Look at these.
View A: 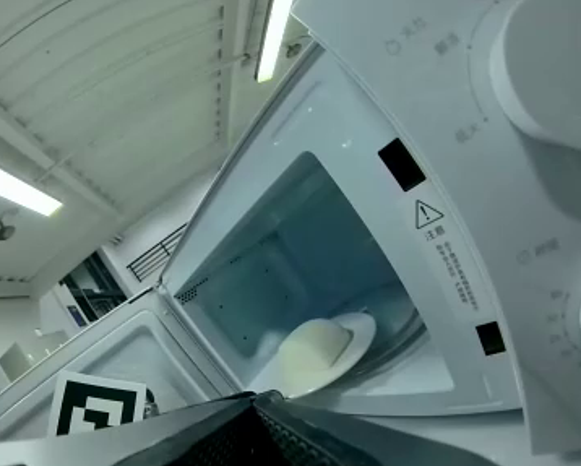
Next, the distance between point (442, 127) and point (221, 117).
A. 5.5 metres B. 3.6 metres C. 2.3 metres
B
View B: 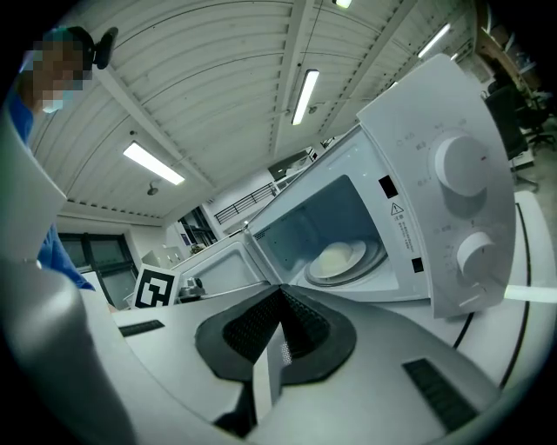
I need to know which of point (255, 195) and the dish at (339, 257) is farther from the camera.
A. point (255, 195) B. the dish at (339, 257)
A
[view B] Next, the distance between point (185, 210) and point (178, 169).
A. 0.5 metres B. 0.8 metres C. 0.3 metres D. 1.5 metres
D
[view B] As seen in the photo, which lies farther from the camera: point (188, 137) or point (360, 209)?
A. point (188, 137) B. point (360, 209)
A
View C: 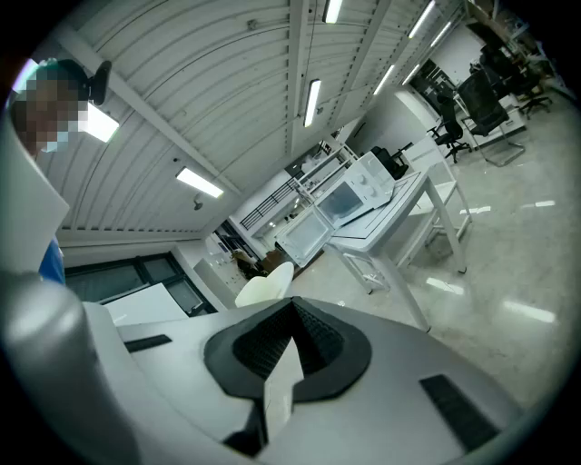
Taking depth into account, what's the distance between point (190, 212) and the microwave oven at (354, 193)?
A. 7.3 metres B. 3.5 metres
B
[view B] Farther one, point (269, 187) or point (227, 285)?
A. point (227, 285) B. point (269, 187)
B
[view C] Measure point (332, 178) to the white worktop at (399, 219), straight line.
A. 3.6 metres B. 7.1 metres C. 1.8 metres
A
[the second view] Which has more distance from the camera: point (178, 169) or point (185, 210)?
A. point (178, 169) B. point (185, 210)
B
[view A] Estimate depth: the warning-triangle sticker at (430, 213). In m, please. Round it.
0.1 metres.
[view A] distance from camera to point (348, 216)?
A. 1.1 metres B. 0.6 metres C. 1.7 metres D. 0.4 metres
D
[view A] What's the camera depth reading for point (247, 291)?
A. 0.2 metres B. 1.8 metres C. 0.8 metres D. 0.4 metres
D
